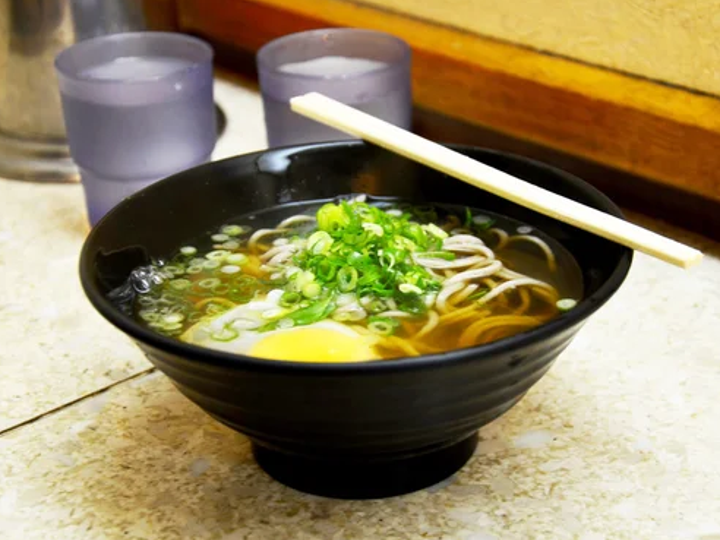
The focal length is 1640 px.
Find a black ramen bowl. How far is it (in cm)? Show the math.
Pixel: (344, 397)
Edges: (81, 270), (550, 362)
Size in pixels = sqrt((550 - 81)^2 + (362 - 270)^2) = 478 px
True size ≈ 15.4 cm
Depth = focal length * true size / size in pixels = 1640 * 15.4 / 478 = 52.8 cm
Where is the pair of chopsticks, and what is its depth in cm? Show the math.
Pixel: (492, 177)
Edges: (293, 98), (697, 262)
Size in pixels = sqrt((697 - 293)^2 + (262 - 98)^2) = 436 px
True size ≈ 15.6 cm
Depth = focal length * true size / size in pixels = 1640 * 15.6 / 436 = 58.7 cm
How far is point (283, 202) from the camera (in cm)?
63.7
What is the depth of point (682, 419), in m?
0.609
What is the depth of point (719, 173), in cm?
72.7
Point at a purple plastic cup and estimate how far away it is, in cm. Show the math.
Pixel: (135, 111)
Edges: (88, 218), (171, 34)
Size in pixels = sqrt((171 - 88)^2 + (218 - 34)^2) = 202 px
True size ≈ 9.4 cm
Depth = focal length * true size / size in pixels = 1640 * 9.4 / 202 = 76.3 cm
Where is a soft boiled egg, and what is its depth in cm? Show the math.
Pixel: (281, 340)
Edges: (189, 330), (373, 347)
Size in pixels = sqrt((373 - 189)^2 + (347 - 330)^2) = 185 px
True size ≈ 6.3 cm
Depth = focal length * true size / size in pixels = 1640 * 6.3 / 185 = 55.8 cm
